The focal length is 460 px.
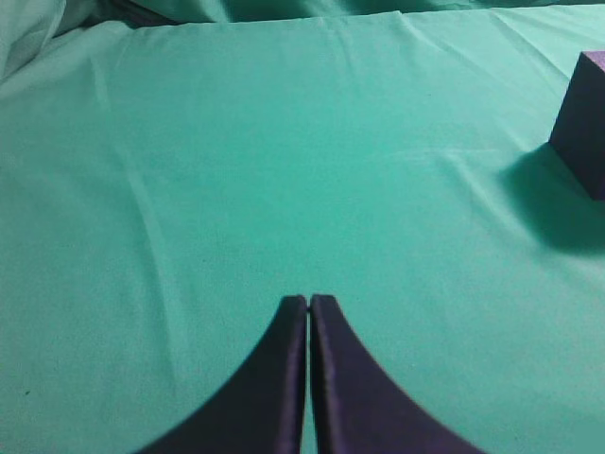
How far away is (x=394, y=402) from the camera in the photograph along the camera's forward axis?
0.237 ft

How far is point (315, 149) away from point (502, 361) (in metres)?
0.23

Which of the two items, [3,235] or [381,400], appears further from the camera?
[3,235]

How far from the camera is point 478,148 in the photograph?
0.39 m

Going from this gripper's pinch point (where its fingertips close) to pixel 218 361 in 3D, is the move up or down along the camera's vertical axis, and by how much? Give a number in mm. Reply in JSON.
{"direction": "down", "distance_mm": 51}

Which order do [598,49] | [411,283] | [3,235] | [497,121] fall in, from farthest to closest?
[598,49] > [497,121] > [3,235] > [411,283]

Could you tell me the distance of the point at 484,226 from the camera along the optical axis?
0.32 metres

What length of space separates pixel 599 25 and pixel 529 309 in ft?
1.56

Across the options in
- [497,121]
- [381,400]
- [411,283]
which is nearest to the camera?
[381,400]

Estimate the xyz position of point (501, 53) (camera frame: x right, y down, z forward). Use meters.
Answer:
(0.222, -0.176, 0.524)

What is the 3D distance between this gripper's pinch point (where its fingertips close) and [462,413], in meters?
0.15

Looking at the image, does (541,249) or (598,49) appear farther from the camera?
(598,49)

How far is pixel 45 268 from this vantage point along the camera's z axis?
31.8cm

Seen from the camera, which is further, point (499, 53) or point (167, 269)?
point (499, 53)

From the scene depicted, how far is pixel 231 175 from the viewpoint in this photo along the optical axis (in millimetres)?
384

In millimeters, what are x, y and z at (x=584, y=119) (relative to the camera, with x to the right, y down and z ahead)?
(207, -68, 345)

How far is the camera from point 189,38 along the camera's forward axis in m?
0.59

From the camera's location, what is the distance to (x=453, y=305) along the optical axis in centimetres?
27.5

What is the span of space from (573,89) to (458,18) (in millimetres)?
284

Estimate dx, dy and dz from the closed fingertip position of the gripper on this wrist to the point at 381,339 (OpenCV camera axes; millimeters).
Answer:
(42, 40, 140)

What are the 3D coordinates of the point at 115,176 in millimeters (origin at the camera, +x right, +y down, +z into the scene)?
(-156, -29, 390)

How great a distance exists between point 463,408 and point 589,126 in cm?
23.3

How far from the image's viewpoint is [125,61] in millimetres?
546

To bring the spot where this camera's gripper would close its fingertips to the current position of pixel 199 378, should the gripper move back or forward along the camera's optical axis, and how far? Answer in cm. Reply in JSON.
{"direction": "forward", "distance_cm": 13.1}

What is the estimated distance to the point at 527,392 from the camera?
0.767 ft

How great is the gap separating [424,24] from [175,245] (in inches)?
17.24

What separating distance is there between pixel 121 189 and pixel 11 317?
125 millimetres
